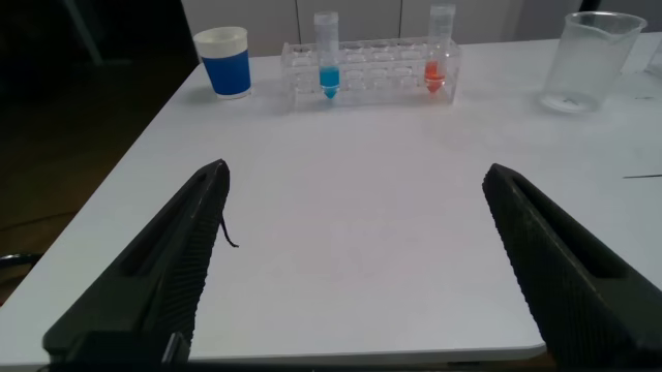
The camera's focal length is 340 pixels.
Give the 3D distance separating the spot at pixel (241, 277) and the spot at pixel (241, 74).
Roughly 34.4 cm

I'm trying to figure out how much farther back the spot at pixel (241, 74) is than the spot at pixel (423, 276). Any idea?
Roughly 24.8 cm

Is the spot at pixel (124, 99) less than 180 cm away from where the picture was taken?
No

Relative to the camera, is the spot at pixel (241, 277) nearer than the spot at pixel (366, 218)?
Yes

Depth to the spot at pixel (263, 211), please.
Roughly 32.6 cm

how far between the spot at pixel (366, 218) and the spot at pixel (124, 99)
Roughly 264.5 cm

